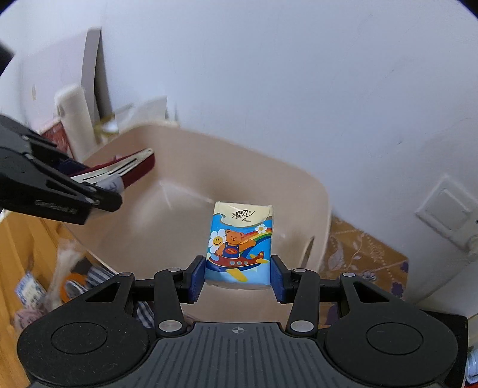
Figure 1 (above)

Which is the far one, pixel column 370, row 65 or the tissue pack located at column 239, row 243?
pixel column 370, row 65
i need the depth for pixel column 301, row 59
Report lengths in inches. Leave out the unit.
9.1
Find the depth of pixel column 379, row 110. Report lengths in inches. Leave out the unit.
8.9
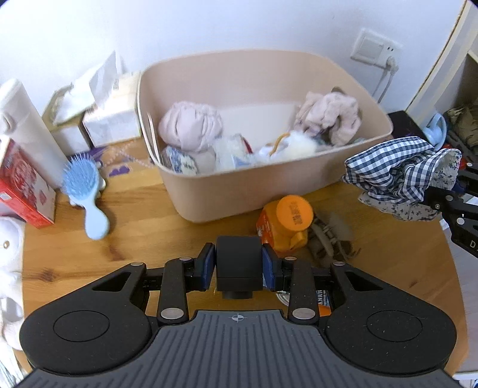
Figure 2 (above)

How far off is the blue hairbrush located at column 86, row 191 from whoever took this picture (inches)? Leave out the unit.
9.9
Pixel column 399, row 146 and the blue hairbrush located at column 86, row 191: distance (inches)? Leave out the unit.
13.8
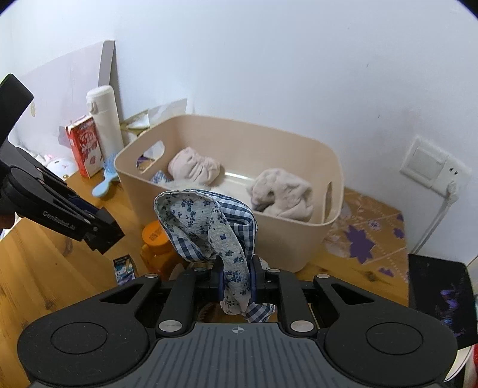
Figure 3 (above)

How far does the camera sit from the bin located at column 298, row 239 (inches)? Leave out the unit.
8.3
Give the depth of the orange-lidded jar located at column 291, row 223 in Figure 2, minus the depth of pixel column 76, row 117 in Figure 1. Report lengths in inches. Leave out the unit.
-4.0
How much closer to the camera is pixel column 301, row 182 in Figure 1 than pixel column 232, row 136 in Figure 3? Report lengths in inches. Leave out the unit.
5.0
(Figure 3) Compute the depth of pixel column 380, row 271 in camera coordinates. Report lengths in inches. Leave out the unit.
11.2
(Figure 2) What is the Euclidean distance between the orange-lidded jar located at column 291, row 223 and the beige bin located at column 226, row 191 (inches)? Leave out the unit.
2.5
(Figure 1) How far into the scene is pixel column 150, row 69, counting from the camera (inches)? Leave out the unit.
12.6
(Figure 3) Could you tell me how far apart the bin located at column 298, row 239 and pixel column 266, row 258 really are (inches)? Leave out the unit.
2.2
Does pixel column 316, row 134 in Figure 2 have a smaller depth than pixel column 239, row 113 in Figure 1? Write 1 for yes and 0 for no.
1
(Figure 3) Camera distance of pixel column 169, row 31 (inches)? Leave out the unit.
14.6
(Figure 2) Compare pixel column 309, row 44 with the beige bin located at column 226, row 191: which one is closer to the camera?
beige bin located at column 226, row 191
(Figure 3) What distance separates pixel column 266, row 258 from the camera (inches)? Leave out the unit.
9.9
